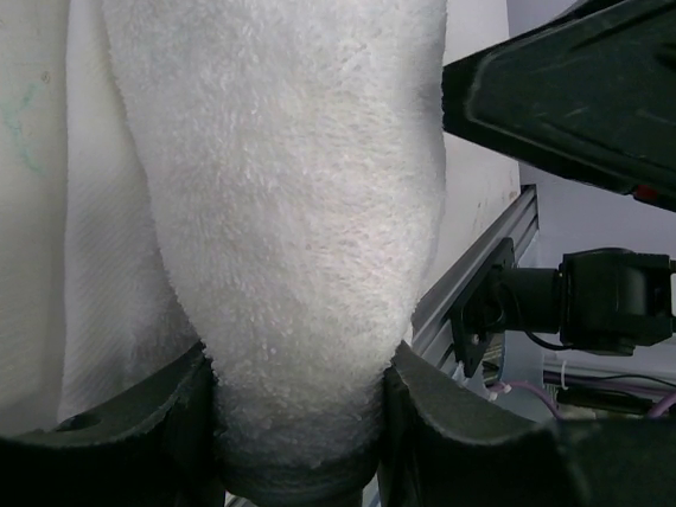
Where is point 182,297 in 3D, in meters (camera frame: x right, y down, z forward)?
(-0.036, 0.010, 0.106)

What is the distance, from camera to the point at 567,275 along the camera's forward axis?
0.407 meters

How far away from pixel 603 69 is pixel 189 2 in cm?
8.3

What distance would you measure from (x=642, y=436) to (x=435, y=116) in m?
0.082

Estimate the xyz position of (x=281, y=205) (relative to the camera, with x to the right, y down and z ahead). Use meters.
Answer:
(-0.011, -0.010, 0.092)

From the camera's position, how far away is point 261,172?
3.59 inches

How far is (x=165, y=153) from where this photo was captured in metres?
0.101

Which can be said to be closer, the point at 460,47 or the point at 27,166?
the point at 27,166

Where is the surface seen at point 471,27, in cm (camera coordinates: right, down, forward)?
(13.0, -22.1, 44.6)

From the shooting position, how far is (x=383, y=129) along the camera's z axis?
0.096 meters

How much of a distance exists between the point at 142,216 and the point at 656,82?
139mm

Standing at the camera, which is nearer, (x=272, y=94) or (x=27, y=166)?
(x=272, y=94)

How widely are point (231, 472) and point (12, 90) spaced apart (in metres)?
0.109

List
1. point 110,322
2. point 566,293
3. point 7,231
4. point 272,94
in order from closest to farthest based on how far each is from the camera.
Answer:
1. point 272,94
2. point 7,231
3. point 110,322
4. point 566,293

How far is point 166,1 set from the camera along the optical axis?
98 millimetres

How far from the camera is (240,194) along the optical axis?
0.093m

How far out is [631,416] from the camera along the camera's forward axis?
66.4 cm

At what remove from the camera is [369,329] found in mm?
101

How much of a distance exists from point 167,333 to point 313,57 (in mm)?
104

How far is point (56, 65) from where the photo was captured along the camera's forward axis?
4.86 inches

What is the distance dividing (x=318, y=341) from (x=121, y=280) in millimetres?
77

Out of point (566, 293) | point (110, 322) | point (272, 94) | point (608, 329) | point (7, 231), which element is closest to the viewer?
point (272, 94)

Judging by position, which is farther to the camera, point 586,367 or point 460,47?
point 586,367
